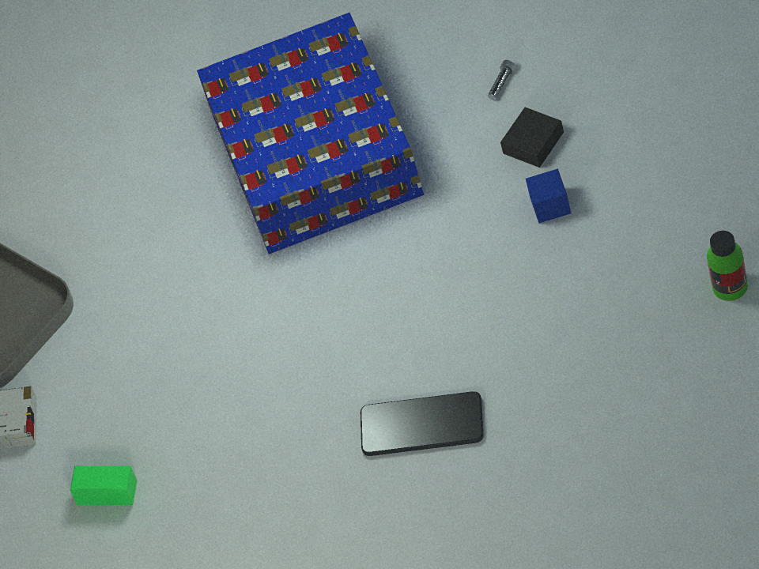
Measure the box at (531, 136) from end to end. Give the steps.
Real size ≈ 6.8 cm
Opposite edges: (517, 158), (546, 115)
Size in pixels = sqrt((546 - 517)^2 + (158 - 115)^2) = 52 px
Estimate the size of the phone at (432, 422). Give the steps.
Real size ≈ 15.0 cm
Opposite edges: (361, 431), (481, 416)
Size in pixels = sqrt((481 - 361)^2 + (431 - 416)^2) = 121 px
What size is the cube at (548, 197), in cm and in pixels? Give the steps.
Real size ≈ 5.8 cm
Opposite edges: (541, 173), (554, 217)
Size in pixels = sqrt((554 - 541)^2 + (217 - 173)^2) = 46 px
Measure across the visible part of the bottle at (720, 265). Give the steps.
Real size ≈ 4.3 cm
Opposite edges: (708, 268), (743, 262)
Size in pixels = sqrt((743 - 708)^2 + (268 - 262)^2) = 36 px
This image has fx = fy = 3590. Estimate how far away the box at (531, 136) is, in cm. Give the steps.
Distance = focal length * real size / size in pixels = 3590 * 6.8 / 52 = 469.5 cm
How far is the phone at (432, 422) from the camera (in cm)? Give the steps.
Distance = focal length * real size / size in pixels = 3590 * 15.0 / 121 = 445.0 cm
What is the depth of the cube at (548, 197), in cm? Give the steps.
Distance = focal length * real size / size in pixels = 3590 * 5.8 / 46 = 452.7 cm
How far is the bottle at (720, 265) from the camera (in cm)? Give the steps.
Distance = focal length * real size / size in pixels = 3590 * 4.3 / 36 = 428.8 cm
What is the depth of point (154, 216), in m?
4.657
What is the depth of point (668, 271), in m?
4.461
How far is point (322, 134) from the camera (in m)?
4.559
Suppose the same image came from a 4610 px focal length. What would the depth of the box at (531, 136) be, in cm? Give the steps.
Distance = focal length * real size / size in pixels = 4610 * 6.8 / 52 = 602.8 cm
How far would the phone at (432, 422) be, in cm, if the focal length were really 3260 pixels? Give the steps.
Distance = focal length * real size / size in pixels = 3260 * 15.0 / 121 = 404.1 cm
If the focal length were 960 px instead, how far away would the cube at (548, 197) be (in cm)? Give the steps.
Distance = focal length * real size / size in pixels = 960 * 5.8 / 46 = 121.0 cm
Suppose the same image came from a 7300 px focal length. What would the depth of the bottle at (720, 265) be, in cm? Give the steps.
Distance = focal length * real size / size in pixels = 7300 * 4.3 / 36 = 871.9 cm
